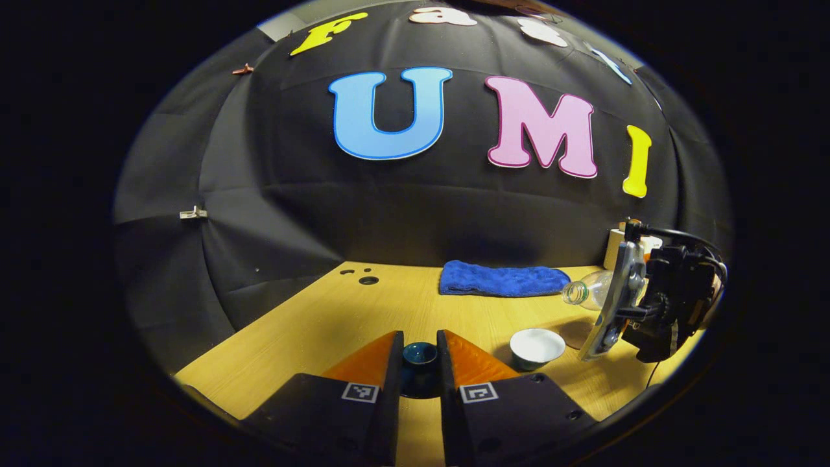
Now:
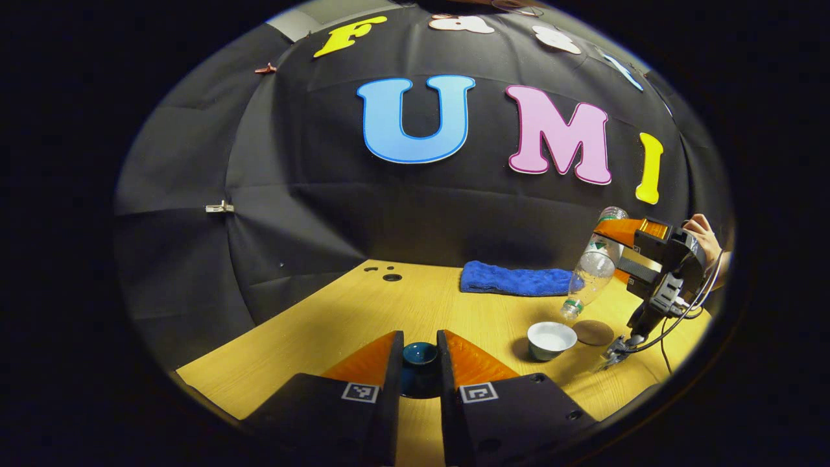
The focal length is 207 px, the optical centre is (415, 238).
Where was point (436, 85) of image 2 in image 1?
[410, 77]
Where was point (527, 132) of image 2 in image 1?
[507, 124]
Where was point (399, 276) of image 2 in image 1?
[376, 279]
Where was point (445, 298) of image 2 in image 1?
[424, 301]
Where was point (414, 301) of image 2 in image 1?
[392, 305]
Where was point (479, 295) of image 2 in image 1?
[459, 297]
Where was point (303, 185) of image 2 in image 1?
[275, 186]
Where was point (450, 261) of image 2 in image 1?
[429, 262]
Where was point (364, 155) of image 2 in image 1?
[335, 153]
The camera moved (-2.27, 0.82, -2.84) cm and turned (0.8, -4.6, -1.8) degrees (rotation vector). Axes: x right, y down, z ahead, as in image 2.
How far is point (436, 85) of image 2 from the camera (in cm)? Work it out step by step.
Same point in image 1: (410, 77)
Lens distortion: too large to triangulate
Depth: about 43.4 cm
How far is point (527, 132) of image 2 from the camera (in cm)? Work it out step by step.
Same point in image 1: (507, 124)
Lens distortion: too large to triangulate
Depth: about 43.3 cm
